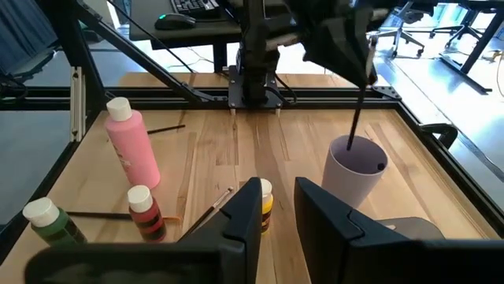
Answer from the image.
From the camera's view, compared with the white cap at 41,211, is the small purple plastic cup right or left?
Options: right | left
right
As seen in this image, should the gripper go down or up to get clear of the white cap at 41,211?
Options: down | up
up
